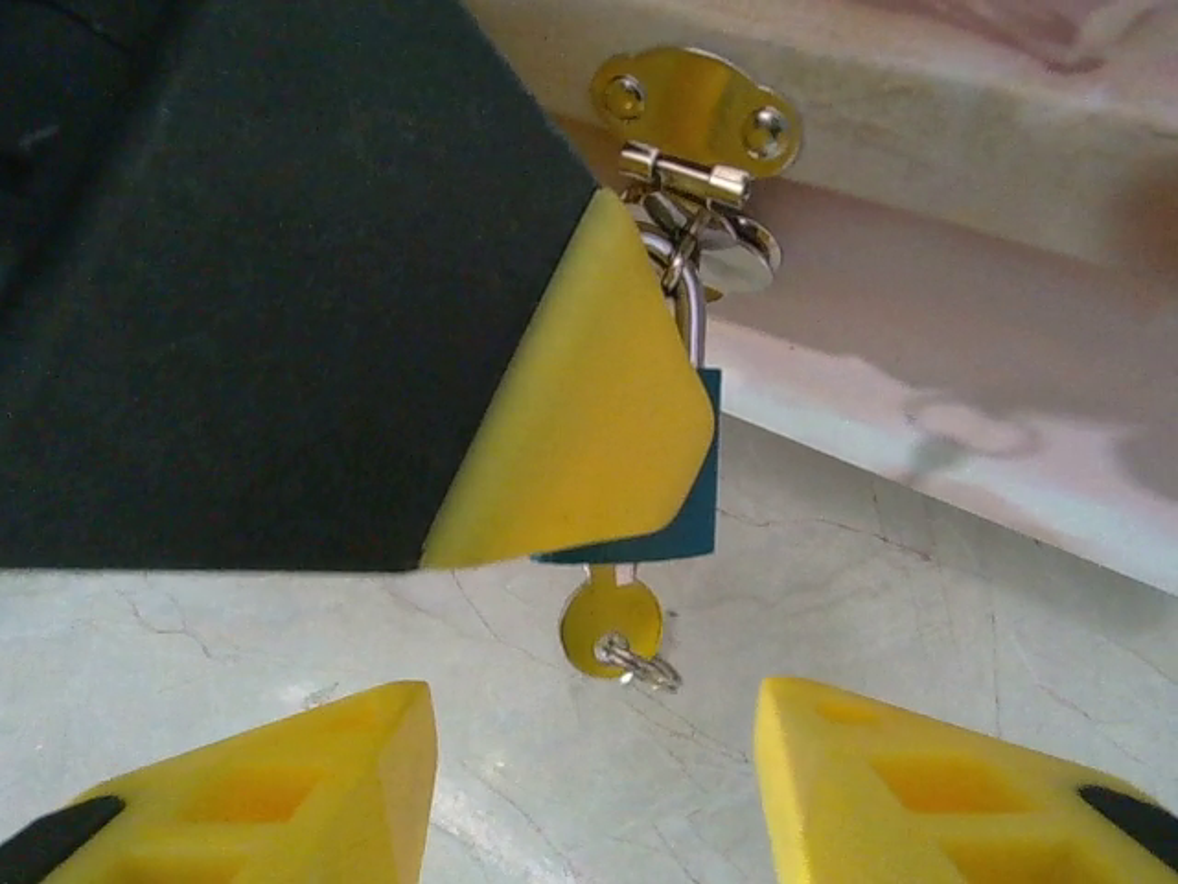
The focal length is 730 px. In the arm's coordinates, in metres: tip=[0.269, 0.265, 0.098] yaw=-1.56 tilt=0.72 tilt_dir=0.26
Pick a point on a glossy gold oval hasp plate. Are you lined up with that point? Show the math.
Glossy gold oval hasp plate: at (672, 100)
Where the gripper would land if it went straight down: (662, 671)
Gap right in the picture ≈ 0.016 m
Gap up in the picture ≈ 0.067 m
Picture right, in the arm's axes = (cos(yaw), sin(yaw)) = (cos(-1.56), sin(-1.56)) = (0.011, -1.000)
Picture up, in the arm's axes = (-sin(yaw), cos(yaw)) = (1.000, 0.011)
Move = gap right × picture right + gap up × picture up = 0.016 × (0.011, -1.000) + 0.067 × (1.000, 0.011) = (0.067, -0.015) m
New position = tip + move = (0.269, 0.265) + (0.067, -0.015) = (0.336, 0.250) m
Length of the move = √(0.067² + (-0.015)²) = 0.069 m
Lined up (within 0.02 m)? 0.069 ≥ 0.02, so no
